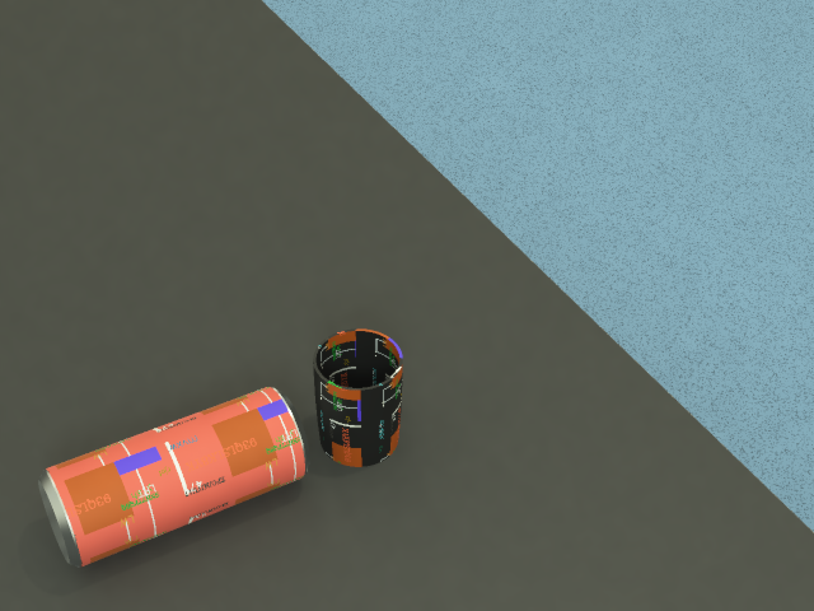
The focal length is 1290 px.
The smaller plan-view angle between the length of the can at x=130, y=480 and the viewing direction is 60 deg.
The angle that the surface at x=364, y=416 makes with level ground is 89 deg.
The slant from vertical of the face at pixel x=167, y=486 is 39 deg.
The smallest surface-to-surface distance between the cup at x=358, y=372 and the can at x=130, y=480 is 1.7 cm.
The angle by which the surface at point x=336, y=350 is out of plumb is 0 deg.
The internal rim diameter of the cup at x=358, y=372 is 4.5 cm.
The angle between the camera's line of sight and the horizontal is 41 deg.
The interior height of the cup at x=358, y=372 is 5.9 cm.
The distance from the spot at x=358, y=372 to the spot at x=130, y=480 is 15.0 cm.
